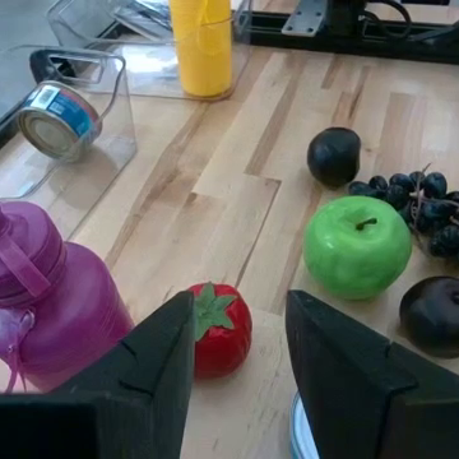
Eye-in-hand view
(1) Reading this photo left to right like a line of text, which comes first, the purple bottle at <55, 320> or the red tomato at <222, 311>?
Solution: the purple bottle
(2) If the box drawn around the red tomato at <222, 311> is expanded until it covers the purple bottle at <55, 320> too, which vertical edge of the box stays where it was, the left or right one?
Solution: right
